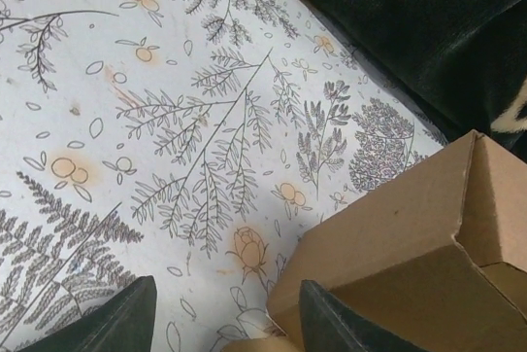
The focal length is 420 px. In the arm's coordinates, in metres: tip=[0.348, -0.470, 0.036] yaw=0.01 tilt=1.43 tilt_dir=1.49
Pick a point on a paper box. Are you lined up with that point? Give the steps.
Paper box: pixel (466, 255)
Going straight down, the gripper lands at: (203, 305)
Error right in the image: about 0.038 m
Error up in the image: about -0.006 m (measured in the arm's xy plane; from this camera angle, the point appears above the landing spot)
Image right, in the arm's axes = (cos(yaw), sin(yaw)) = (cos(0.01), sin(0.01)) = (1.000, 0.010)
Image up, in the arm's axes = (-sin(yaw), cos(yaw)) = (-0.010, 1.000)
Move = error right * image right + error up * image up = 0.038 * (1.000, 0.010) + (-0.006) * (-0.010, 1.000) = (0.038, -0.006) m
Target = tip + move = (0.348, -0.470) + (0.038, -0.006) = (0.386, -0.476) m
Distance to move = sqrt(0.038^2 + (-0.006)^2) = 0.038 m
Lined up (within 0.02 m)? 0.038 >= 0.02, so no
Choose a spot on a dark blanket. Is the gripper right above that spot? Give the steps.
Dark blanket: pixel (517, 67)
Going straight down, the gripper lands at: (203, 305)
Error right in the image: about 0.186 m
Error up in the image: about 0.176 m
Image right, in the arm's axes = (cos(yaw), sin(yaw)) = (cos(0.01), sin(0.01)) = (1.000, 0.010)
Image up, in the arm's axes = (-sin(yaw), cos(yaw)) = (-0.010, 1.000)
Move = error right * image right + error up * image up = 0.186 * (1.000, 0.010) + 0.176 * (-0.010, 1.000) = (0.184, 0.178) m
Target = tip + move = (0.348, -0.470) + (0.184, 0.178) = (0.532, -0.292) m
Distance to move = sqrt(0.184^2 + 0.178^2) = 0.256 m
Lined up (within 0.02 m)? 0.256 >= 0.02, so no
